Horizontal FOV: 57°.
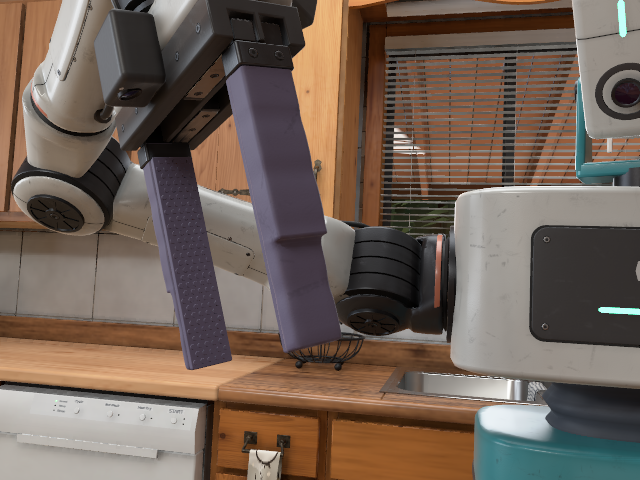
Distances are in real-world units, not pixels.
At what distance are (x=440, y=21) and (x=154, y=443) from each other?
1.610m

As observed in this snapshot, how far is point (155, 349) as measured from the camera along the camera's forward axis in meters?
2.137

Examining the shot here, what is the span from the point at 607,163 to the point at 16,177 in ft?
1.727

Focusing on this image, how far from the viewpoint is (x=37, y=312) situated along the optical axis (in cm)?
229.3

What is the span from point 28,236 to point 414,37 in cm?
164.1

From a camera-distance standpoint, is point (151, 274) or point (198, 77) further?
point (151, 274)

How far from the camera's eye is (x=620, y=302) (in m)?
0.475

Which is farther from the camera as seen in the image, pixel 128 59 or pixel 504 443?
pixel 504 443

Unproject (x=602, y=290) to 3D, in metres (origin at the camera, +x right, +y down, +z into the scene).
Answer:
(0.227, 0.041, 0.479)

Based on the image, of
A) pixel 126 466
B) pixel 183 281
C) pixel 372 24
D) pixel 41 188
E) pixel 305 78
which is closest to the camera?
pixel 183 281

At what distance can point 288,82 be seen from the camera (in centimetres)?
25.7

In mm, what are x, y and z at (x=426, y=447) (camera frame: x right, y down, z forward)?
(245, 477, 1367)

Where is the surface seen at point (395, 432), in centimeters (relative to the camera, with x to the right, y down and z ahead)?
(17.6, 44.8, 138.4)

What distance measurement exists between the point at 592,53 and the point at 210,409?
1.299m

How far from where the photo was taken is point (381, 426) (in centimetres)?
139.2

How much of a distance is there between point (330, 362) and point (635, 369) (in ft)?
4.529

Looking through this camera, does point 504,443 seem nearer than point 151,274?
Yes

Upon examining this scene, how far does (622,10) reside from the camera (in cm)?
45.8

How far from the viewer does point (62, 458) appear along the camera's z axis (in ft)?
5.013

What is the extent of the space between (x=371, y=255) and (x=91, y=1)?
330 mm

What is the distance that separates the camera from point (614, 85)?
1.600 feet

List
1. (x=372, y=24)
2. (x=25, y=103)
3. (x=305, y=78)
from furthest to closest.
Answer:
(x=372, y=24) → (x=305, y=78) → (x=25, y=103)

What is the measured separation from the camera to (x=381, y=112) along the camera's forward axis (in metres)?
2.060
